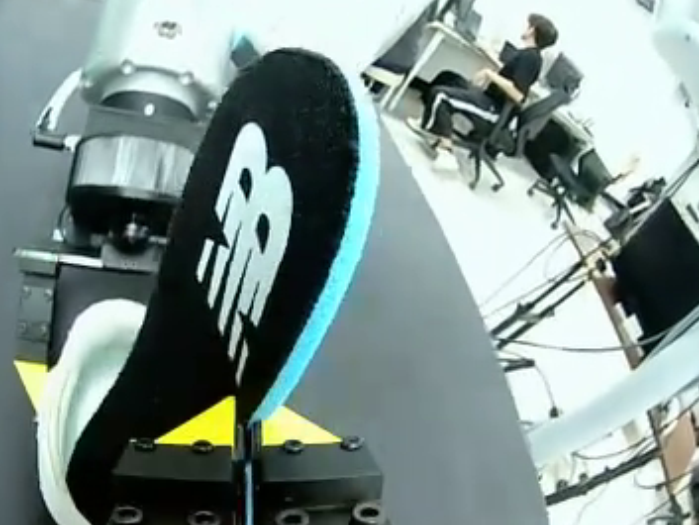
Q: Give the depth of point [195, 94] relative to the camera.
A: 220 mm or so.
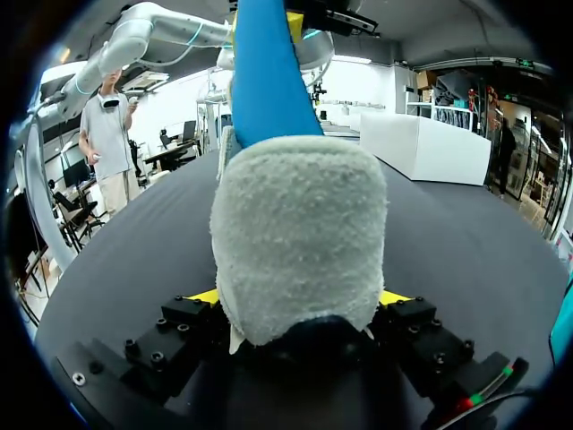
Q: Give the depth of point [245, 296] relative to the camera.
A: 60 mm or so.
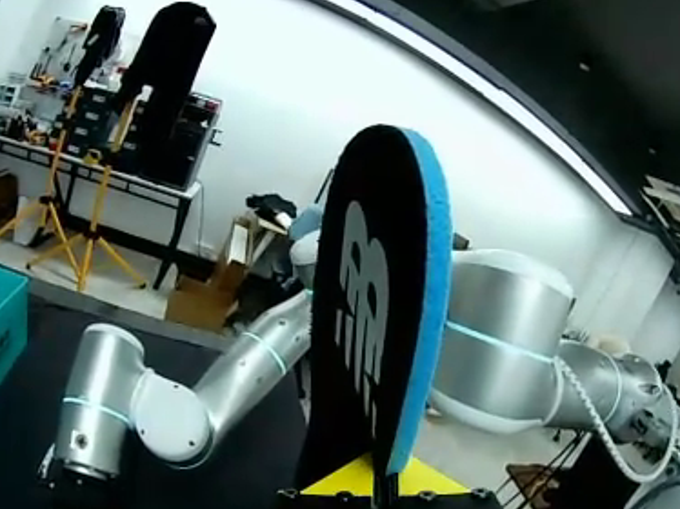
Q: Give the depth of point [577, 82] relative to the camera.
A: 3045 mm or so.
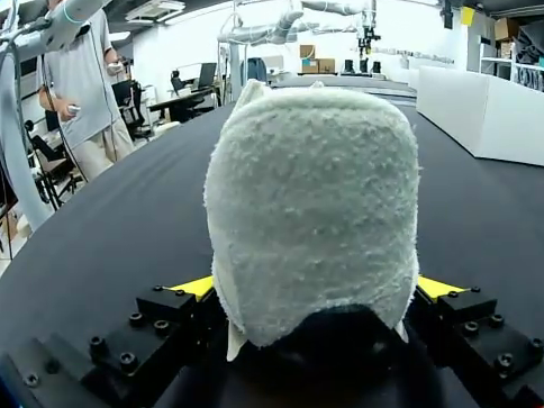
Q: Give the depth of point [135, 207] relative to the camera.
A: 251 mm or so.
